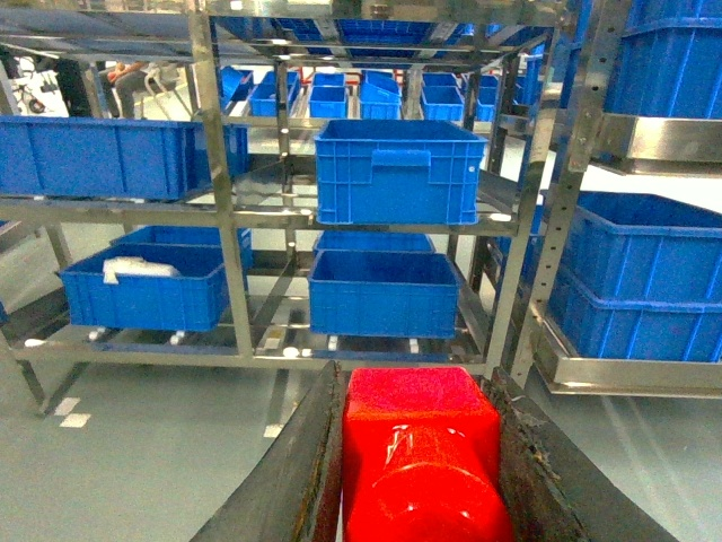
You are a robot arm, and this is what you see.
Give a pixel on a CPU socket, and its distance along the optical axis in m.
No CPU socket in this image.
Do you have the red block in sight?
Yes.
